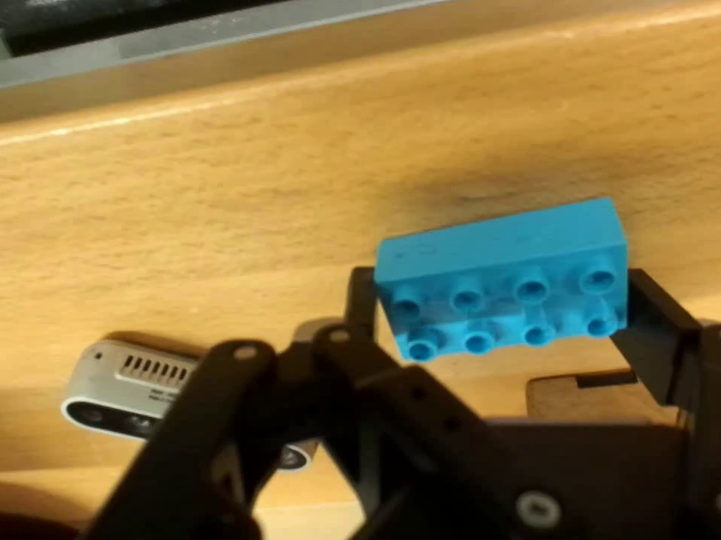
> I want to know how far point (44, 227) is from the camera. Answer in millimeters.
176
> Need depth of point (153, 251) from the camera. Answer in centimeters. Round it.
18
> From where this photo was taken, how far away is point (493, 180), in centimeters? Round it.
15
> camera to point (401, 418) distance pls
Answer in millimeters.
87
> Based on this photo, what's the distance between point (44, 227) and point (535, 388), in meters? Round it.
0.17
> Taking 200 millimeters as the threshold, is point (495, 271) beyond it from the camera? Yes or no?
No.
